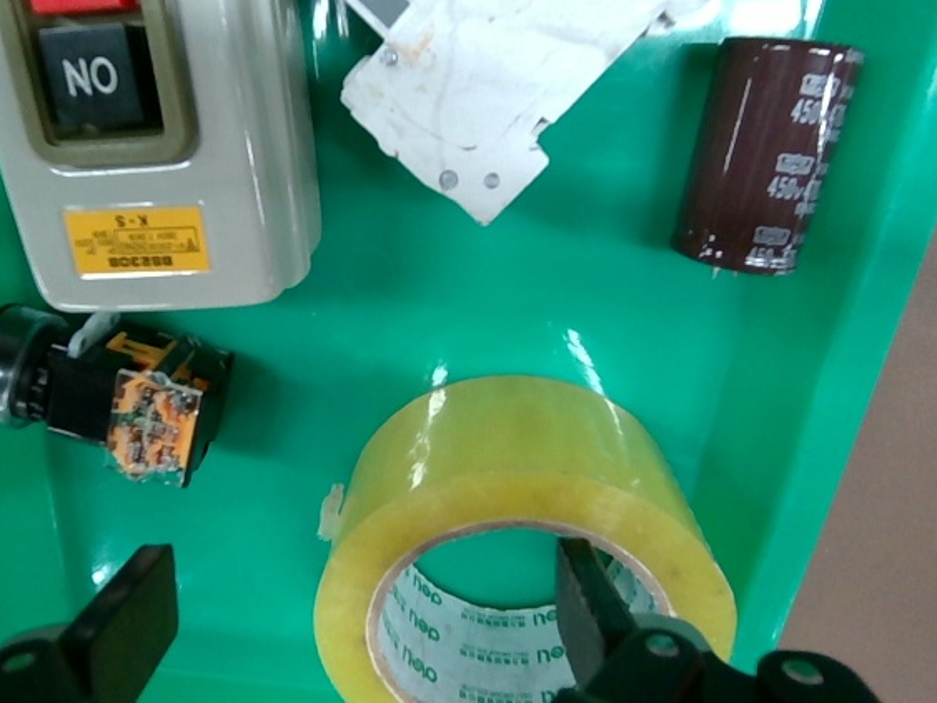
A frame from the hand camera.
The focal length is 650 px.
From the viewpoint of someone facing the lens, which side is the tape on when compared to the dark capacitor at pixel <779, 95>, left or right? Right.
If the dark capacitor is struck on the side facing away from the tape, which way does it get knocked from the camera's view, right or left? Left.
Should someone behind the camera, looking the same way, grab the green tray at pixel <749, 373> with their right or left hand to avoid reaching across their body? Right.
